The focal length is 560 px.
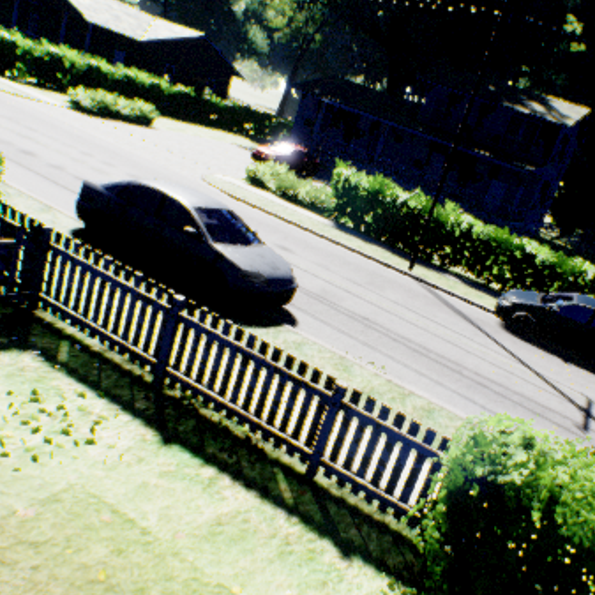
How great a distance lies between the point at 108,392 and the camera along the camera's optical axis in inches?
299

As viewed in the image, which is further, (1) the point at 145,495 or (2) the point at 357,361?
(2) the point at 357,361

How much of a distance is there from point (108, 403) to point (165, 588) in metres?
2.90

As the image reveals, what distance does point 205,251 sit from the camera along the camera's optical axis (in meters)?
11.2

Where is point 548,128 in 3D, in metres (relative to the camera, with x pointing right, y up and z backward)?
(17.11, 11.57, -36.25)

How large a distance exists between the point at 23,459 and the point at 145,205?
271 inches

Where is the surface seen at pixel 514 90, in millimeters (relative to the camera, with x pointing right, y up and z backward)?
(16413, 15552, -40533)

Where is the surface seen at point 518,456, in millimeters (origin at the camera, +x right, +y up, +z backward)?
(2130, -1532, -5114)

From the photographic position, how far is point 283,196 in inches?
1005

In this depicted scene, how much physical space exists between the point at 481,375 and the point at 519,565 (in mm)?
7233

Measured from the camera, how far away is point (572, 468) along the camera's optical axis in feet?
16.2

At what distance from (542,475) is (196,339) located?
463cm

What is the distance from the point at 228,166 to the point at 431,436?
2588cm

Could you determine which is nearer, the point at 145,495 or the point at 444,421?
the point at 145,495

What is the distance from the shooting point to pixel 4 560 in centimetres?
495

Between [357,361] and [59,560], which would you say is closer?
[59,560]

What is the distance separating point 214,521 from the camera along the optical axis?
19.2 ft

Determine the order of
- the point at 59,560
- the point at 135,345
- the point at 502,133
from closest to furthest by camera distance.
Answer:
the point at 59,560
the point at 135,345
the point at 502,133

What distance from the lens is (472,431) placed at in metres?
5.35

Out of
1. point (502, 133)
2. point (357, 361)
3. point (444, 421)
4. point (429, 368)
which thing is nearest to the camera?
point (444, 421)

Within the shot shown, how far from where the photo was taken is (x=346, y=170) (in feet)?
78.1

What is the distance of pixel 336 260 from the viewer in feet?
59.0

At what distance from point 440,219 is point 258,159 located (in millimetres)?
15684
